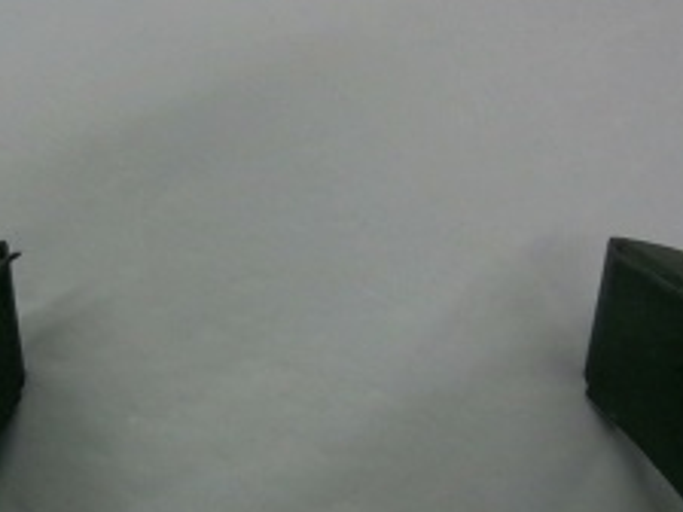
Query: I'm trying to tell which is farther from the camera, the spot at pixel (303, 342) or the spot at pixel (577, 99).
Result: The spot at pixel (577, 99)
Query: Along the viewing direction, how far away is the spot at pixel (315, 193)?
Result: Around 115 millimetres
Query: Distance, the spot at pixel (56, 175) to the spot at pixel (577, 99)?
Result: Around 99 millimetres
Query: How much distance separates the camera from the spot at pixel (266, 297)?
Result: Around 106 millimetres
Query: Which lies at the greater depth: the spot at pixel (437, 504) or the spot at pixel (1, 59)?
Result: The spot at pixel (1, 59)
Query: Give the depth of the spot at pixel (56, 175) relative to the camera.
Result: Around 110 millimetres
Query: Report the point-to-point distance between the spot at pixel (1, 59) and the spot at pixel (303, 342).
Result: Around 80 millimetres
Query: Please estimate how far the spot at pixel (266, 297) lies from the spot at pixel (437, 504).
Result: Around 39 millimetres
